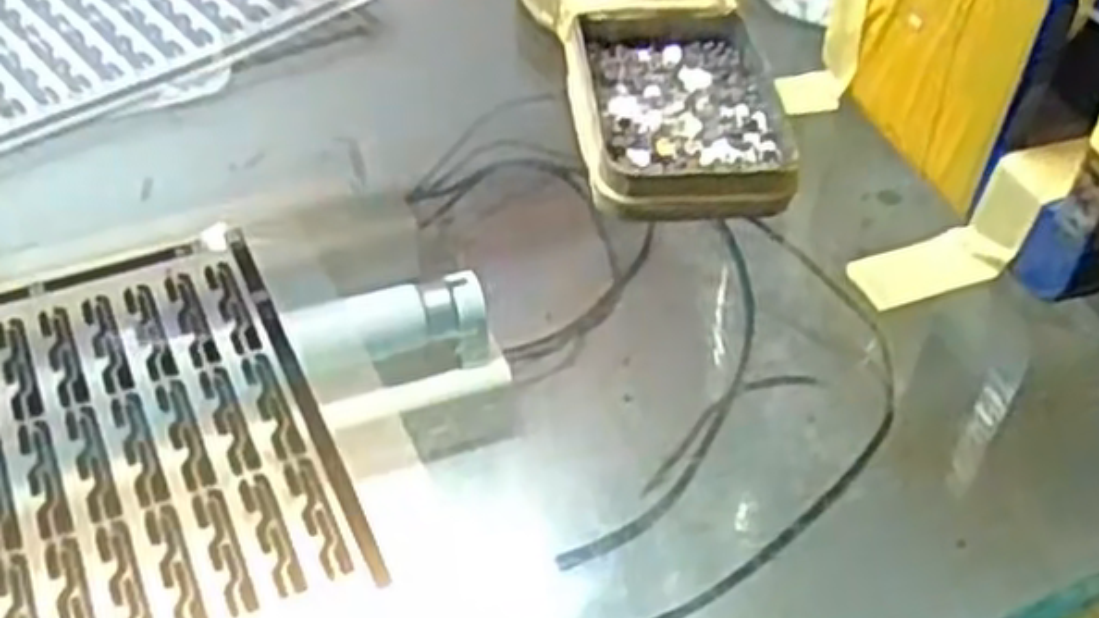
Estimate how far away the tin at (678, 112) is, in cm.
38.9
